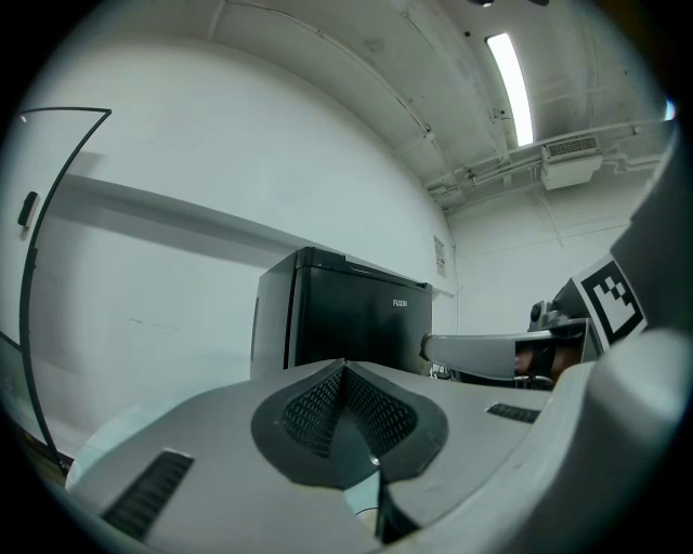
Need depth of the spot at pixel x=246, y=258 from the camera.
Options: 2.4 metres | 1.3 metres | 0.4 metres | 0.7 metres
0.7 metres
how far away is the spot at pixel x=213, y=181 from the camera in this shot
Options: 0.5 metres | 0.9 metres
0.5 metres
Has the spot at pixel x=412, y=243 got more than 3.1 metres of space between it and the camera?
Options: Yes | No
No
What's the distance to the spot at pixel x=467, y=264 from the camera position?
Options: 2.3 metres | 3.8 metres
2.3 metres
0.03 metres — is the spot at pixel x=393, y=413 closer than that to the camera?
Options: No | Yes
No
